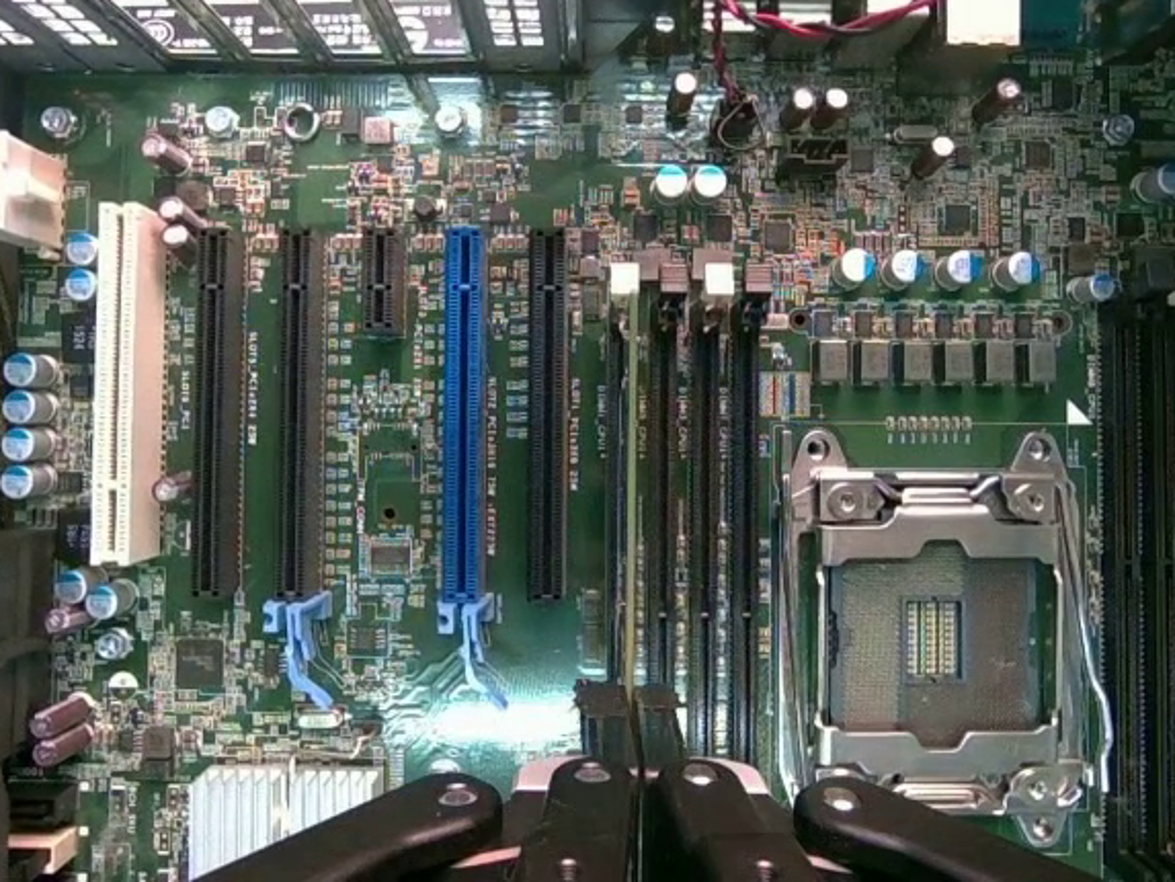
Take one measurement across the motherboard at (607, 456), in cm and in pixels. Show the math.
Real size ≈ 26.9 cm
Endpoints: (29, 462), (1099, 452)
Apparent size = √((1099 - 29)² + (462 - 452)²) = 1070 px
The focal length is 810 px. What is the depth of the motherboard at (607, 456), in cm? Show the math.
Depth = focal length × real size / apparent size = 810 × 26.9 / 1070 = 20.4 cm
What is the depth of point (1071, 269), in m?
0.204
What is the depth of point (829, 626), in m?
0.198
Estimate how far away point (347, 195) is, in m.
0.205
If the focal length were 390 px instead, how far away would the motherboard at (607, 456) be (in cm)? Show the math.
Depth = focal length × real size / apparent size = 390 × 26.9 / 1070 = 9.8 cm
